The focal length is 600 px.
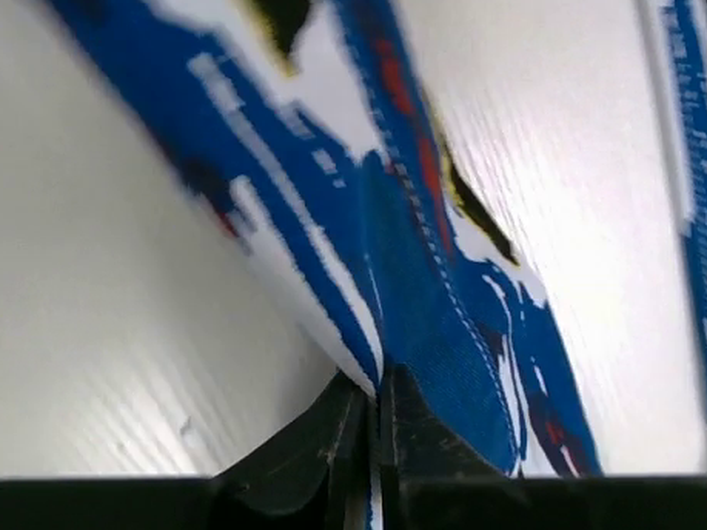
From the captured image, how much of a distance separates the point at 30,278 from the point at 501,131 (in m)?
0.16

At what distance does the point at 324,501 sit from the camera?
68mm

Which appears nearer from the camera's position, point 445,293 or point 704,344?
point 445,293

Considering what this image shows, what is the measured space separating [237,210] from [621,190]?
0.14 meters

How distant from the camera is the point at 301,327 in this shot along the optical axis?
0.684ft

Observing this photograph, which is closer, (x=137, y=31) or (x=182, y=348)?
(x=137, y=31)

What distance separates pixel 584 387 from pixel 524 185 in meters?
0.09

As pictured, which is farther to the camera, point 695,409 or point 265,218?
point 695,409

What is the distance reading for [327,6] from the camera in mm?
178

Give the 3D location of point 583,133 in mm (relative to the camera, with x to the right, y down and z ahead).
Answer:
(81, -46, 211)

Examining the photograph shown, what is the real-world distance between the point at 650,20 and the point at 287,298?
0.16 meters

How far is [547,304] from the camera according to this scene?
0.22 m

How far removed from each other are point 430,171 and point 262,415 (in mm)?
103

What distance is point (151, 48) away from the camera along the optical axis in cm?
17.0

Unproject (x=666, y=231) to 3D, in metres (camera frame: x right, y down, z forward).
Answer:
(0.122, -0.013, 0.226)

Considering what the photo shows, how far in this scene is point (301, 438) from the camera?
9.4 cm

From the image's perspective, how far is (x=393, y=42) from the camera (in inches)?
7.32

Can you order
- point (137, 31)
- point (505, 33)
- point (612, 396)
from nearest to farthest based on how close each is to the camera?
point (137, 31) < point (505, 33) < point (612, 396)

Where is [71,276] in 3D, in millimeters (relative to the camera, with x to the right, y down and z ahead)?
(-86, 4, 191)

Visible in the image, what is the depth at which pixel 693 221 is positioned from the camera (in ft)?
0.74

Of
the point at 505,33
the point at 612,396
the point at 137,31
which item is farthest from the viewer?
the point at 612,396

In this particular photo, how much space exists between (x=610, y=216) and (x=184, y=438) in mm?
175

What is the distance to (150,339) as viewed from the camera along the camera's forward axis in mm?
201
